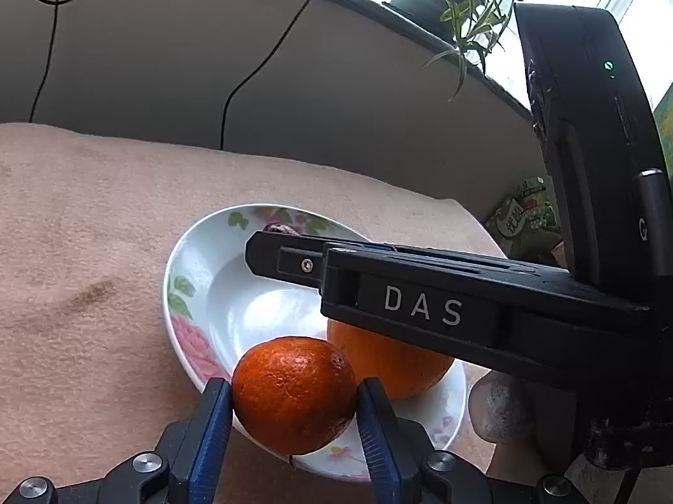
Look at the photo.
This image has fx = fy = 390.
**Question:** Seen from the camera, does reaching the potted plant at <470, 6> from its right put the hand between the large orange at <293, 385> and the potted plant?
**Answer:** no

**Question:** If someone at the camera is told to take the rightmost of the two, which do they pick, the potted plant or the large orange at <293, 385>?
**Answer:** the potted plant

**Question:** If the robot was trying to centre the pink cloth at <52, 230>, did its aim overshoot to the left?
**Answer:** no

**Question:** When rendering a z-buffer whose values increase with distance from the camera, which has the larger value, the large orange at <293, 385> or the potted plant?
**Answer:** the potted plant

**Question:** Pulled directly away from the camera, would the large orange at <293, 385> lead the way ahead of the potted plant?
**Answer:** no

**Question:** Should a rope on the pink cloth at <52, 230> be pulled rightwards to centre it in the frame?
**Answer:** yes

